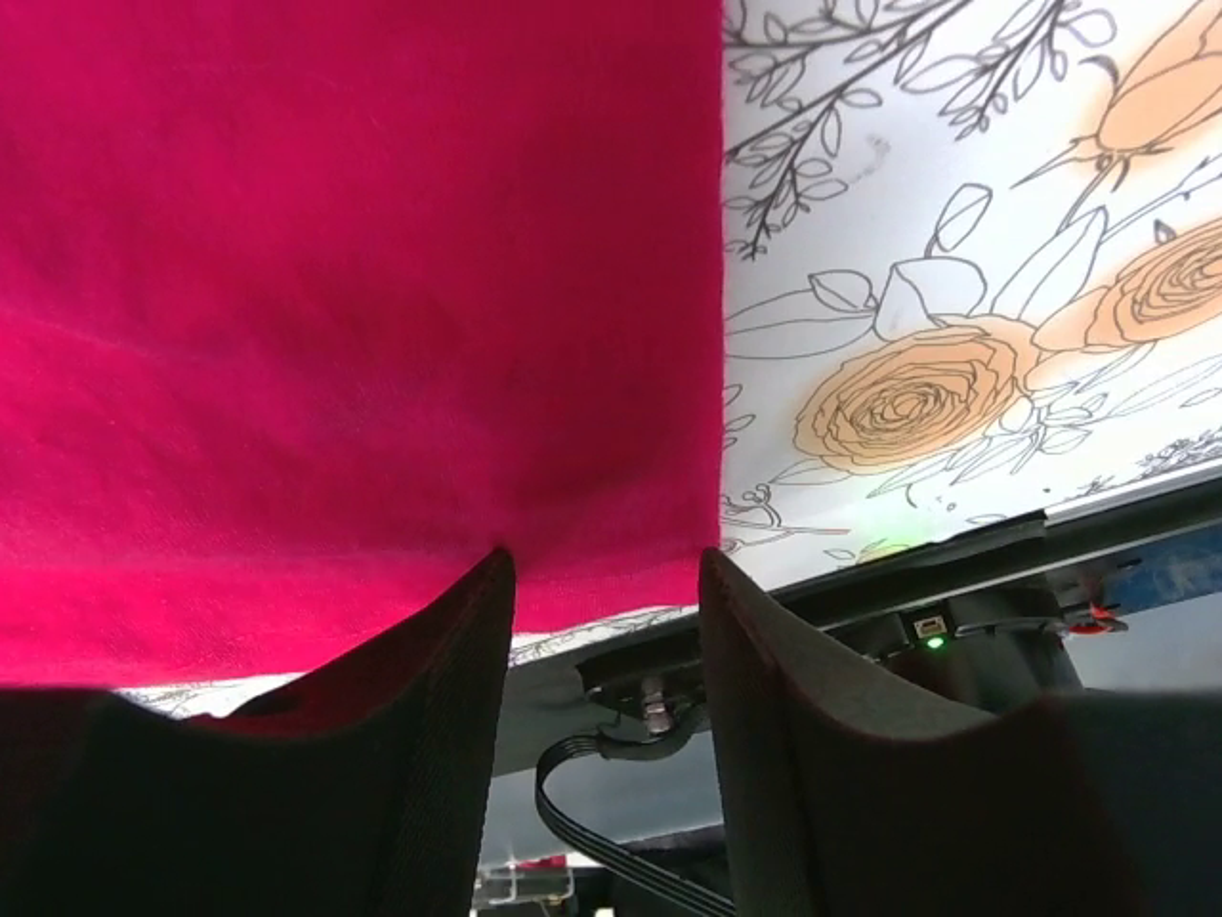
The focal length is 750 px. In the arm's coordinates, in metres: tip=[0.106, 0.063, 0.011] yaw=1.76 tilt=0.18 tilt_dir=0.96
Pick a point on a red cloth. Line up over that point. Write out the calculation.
Red cloth: at (363, 268)
Where the gripper would land: (604, 563)
Gap right in the picture ≈ -0.026 m
Gap up in the picture ≈ 0.078 m
Picture right, in the arm's axes = (cos(yaw), sin(yaw)) = (cos(1.76), sin(1.76)) = (-0.188, 0.982)
Picture up, in the arm's axes = (-sin(yaw), cos(yaw)) = (-0.982, -0.188)
Move = gap right × picture right + gap up × picture up = -0.026 × (-0.188, 0.982) + 0.078 × (-0.982, -0.188) = (-0.072, -0.040) m
Goal = tip + move = (0.106, 0.063) + (-0.072, -0.040) = (0.034, 0.023) m
Distance to move = √((-0.072)² + (-0.040)²) = 0.082 m
Lined up already (within 0.02 m)? 0.082 ≥ 0.02, so no
